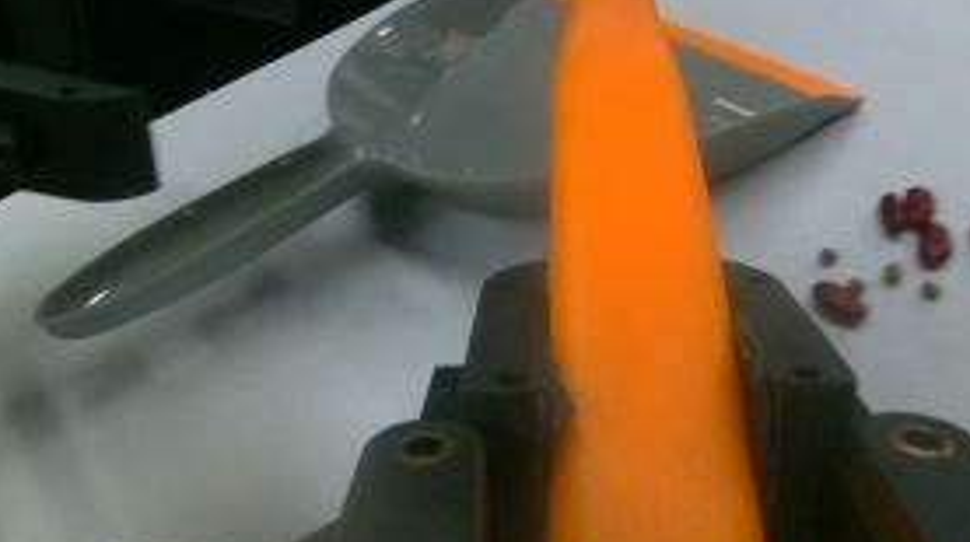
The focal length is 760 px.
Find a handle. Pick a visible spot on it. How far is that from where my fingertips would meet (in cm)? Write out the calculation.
Where the fingertips would meet: at (615, 322), depth ≈ 11.2 cm
Handle: at (260, 208), depth ≈ 23.6 cm
Ahead = object depth - fingertip depth = 23.6 - 11.2 = 12.4 cm
Right of the fingertips ≈ -10.0 cm
Down from the fingertips ≈ -2.8 cm
Total distance = sqrt(ahead^2 + right^2 + down^2) = sqrt(12.4^2 + (-10.0)^2 + (-2.8)^2) = 16.2 cm
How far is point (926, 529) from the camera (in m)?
0.056
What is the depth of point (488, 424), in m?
0.074
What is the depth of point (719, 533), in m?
0.071
